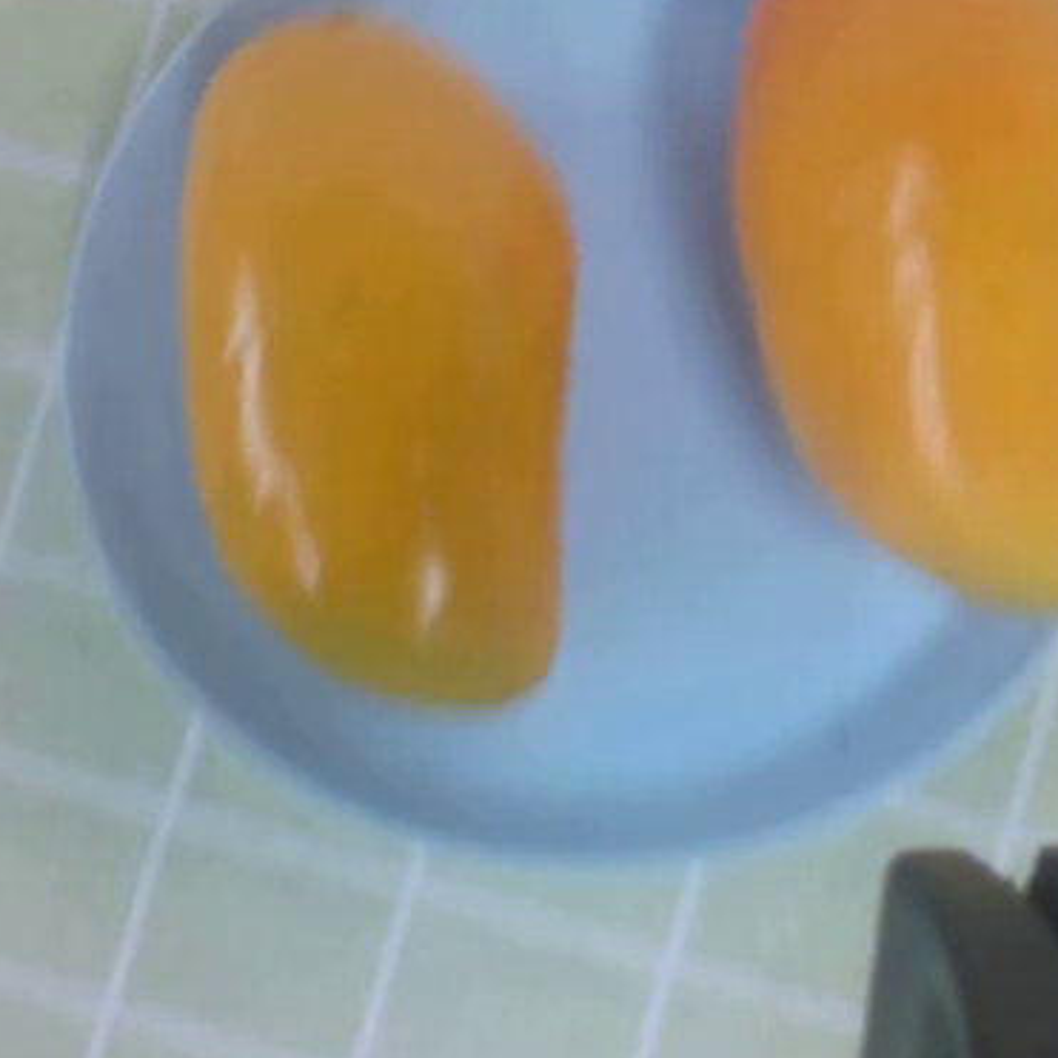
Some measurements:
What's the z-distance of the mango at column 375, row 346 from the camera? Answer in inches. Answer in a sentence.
The mango at column 375, row 346 is at a depth of 10.5 inches.
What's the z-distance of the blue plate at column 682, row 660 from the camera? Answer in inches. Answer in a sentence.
The blue plate at column 682, row 660 is at a depth of 12.5 inches.
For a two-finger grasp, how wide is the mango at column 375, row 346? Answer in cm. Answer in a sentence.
Measured across, the mango at column 375, row 346 comes to 6.3 centimeters.
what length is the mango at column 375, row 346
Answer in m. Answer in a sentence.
The actual length of the mango at column 375, row 346 is close to 0.109 meters.
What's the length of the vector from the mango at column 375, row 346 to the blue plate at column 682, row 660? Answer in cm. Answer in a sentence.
The distance of the mango at column 375, row 346 from the blue plate at column 682, row 660 is about 9.1 centimeters.
